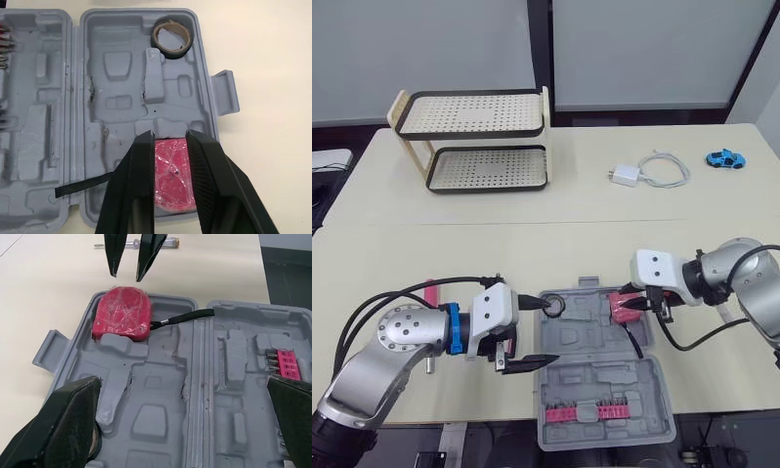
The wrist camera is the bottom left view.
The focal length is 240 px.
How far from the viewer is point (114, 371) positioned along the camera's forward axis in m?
0.224

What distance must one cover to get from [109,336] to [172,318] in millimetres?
68

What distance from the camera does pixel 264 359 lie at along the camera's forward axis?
229 mm

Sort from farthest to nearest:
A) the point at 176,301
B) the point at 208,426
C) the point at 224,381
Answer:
the point at 176,301, the point at 224,381, the point at 208,426

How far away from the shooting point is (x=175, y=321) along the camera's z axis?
254 mm

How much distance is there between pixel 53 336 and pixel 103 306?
64mm

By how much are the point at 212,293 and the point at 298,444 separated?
25.5cm

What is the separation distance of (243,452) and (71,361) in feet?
0.555

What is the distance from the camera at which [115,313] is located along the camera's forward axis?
0.832 ft

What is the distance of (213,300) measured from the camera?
300mm

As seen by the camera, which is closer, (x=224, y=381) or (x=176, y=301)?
(x=224, y=381)

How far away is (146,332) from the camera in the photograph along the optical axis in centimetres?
24.2

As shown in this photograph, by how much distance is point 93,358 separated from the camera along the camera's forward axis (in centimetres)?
23.5

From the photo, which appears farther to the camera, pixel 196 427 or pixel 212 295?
pixel 212 295

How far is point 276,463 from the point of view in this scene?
17.3 cm

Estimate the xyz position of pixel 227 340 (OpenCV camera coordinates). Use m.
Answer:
(0.071, -0.010, 0.236)

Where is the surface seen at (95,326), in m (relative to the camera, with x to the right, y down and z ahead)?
(-0.061, -0.024, 0.245)

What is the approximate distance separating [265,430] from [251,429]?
0.012 m

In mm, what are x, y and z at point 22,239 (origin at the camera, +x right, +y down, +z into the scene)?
(-237, -198, 436)

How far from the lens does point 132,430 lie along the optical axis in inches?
7.50

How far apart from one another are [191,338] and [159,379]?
0.054m

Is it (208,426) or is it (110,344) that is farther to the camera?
(110,344)

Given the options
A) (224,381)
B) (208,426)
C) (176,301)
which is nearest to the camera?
(208,426)
